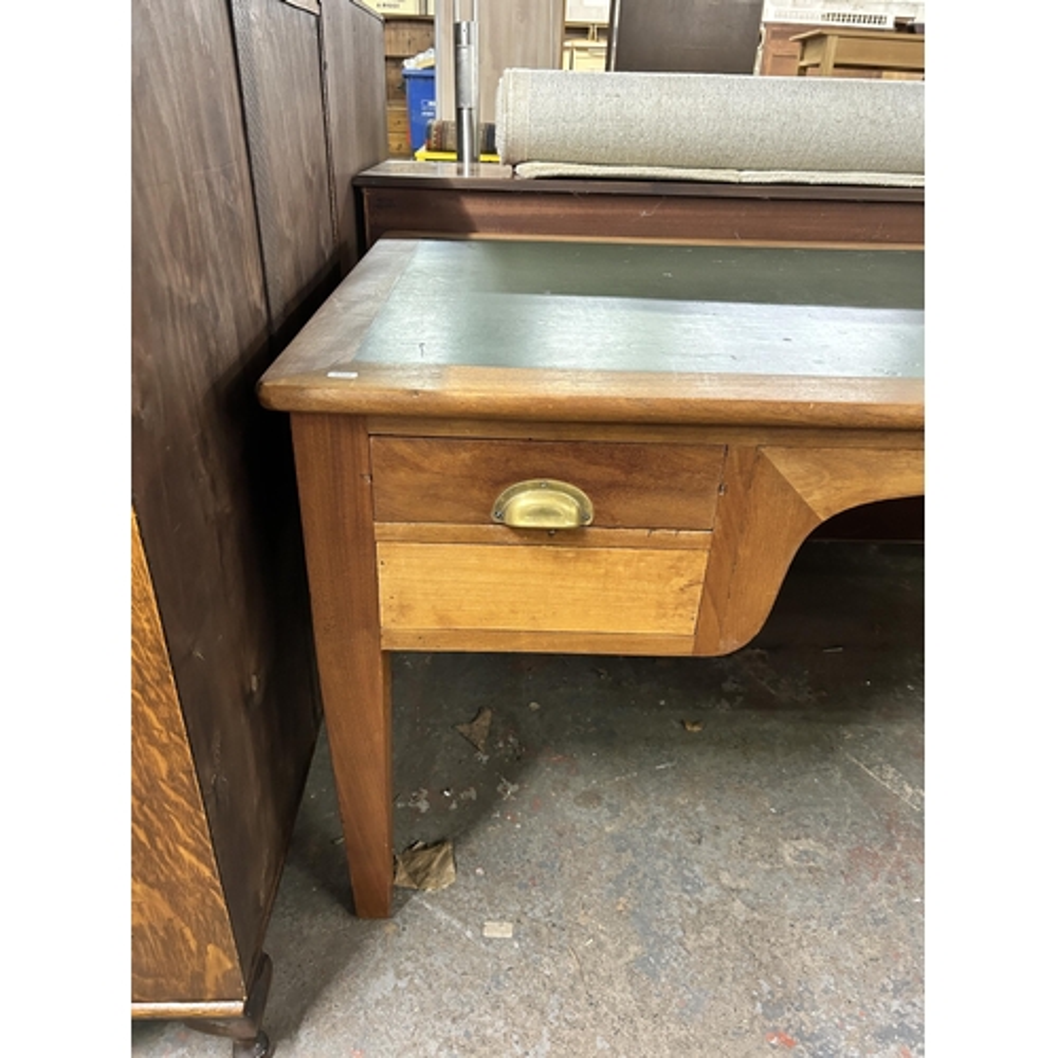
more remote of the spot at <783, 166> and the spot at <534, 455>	spot at <783, 166>
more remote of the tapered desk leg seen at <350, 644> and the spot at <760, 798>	spot at <760, 798>
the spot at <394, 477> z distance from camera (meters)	1.48
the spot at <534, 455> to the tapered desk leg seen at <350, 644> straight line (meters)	0.39
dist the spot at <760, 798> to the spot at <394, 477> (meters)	1.12
